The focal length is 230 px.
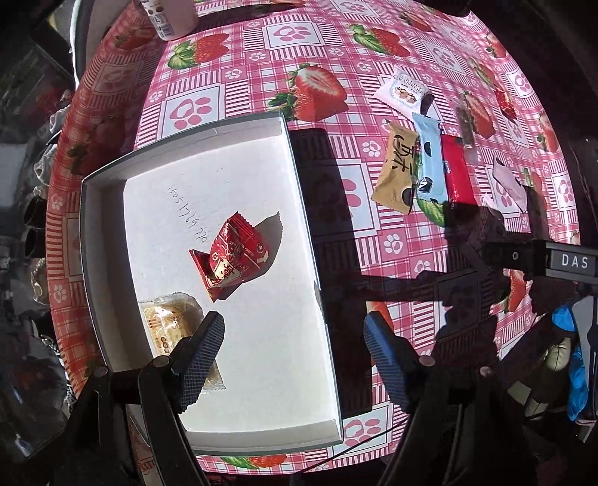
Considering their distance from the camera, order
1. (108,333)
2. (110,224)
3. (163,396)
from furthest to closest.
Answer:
(110,224) → (108,333) → (163,396)

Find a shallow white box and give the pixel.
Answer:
(299, 209)

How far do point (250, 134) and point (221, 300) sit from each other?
152 millimetres

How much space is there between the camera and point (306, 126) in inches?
7.69

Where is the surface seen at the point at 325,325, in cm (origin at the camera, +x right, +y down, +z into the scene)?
(2.3, 5.1, 16.1)

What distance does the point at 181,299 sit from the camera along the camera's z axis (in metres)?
0.183

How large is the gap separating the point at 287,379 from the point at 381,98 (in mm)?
306

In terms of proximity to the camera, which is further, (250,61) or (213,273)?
(250,61)

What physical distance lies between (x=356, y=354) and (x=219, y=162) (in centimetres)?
21.3

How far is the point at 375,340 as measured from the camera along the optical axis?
8.9 cm

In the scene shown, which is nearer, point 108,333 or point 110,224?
point 108,333

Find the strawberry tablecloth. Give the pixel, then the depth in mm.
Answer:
(246, 63), 196 mm

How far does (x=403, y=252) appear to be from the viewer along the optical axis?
0.642 ft

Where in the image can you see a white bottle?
(170, 16)

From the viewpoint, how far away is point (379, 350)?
0.274ft

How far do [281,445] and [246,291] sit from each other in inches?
6.28

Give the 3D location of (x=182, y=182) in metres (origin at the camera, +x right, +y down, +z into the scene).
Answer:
(-0.101, -0.066, 0.186)

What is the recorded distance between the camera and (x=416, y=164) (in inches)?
7.69

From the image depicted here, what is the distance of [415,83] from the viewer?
0.632 ft

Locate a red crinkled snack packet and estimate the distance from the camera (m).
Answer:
(234, 257), 0.169 m

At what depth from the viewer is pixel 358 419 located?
188mm
